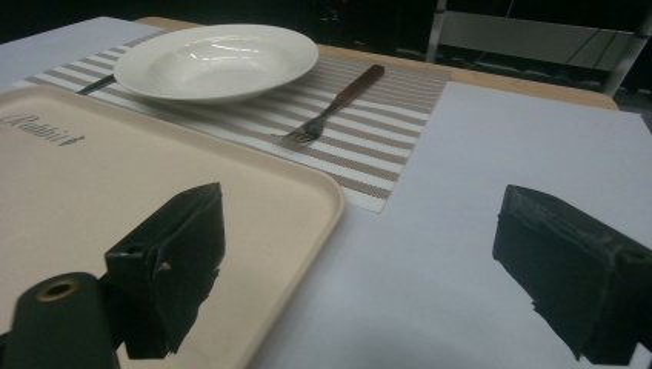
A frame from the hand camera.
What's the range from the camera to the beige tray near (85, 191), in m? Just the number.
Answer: 0.243
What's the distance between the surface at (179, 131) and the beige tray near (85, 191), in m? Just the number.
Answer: 0.084
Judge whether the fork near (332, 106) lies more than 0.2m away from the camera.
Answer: yes
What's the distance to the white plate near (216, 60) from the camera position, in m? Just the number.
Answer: 0.414
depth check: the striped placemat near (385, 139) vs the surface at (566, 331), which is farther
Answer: striped placemat near (385, 139)
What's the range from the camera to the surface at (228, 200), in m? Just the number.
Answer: 0.237
